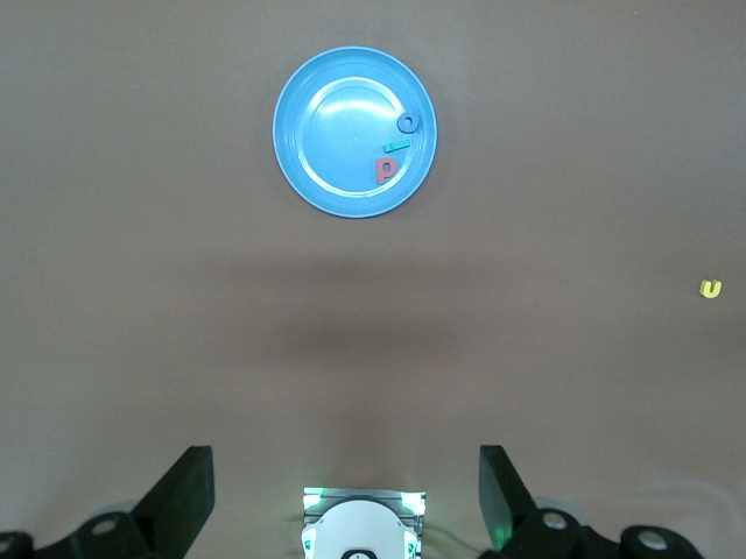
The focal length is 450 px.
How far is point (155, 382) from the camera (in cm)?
65.3
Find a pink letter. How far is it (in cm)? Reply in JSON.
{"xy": [387, 171], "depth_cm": 57.4}
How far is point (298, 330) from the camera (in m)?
0.635
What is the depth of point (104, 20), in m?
0.525
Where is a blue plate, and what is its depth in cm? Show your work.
Location: (332, 128)
Edge pixels: (354, 47), (354, 218)
Size in pixels = 218 - 47 = 171 px
Actual size: about 19.9 cm
Depth = focal length * actual size / size in pixels = 450 * 19.9 / 171 = 52.4 cm
